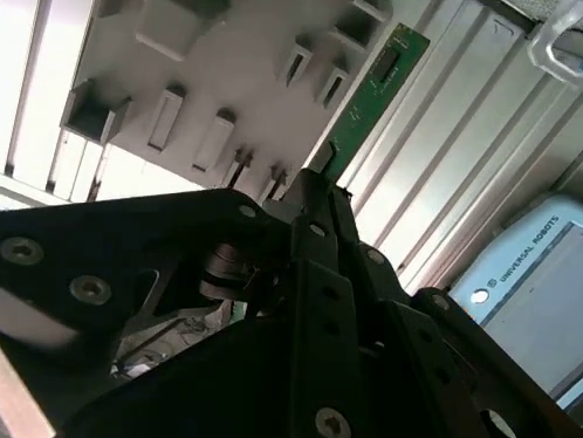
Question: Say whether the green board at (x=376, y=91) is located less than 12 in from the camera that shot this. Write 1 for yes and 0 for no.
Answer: 1

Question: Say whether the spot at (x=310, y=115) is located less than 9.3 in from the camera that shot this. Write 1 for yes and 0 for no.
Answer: 0

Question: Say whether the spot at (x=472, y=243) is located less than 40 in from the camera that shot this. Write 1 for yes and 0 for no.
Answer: 1

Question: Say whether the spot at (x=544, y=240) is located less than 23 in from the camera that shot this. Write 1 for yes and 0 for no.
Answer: 1

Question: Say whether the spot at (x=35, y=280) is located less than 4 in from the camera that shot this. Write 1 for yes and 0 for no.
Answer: 1

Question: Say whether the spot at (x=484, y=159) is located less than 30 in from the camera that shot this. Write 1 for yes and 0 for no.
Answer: 1

